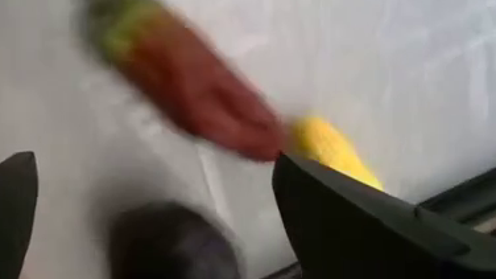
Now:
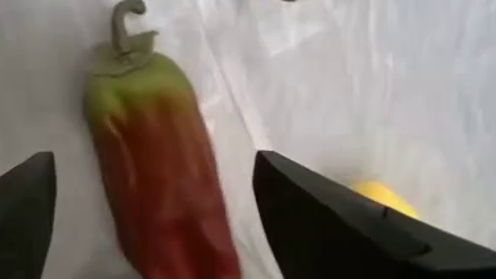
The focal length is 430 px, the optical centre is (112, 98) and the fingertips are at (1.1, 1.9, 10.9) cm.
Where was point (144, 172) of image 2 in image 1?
[162, 70]
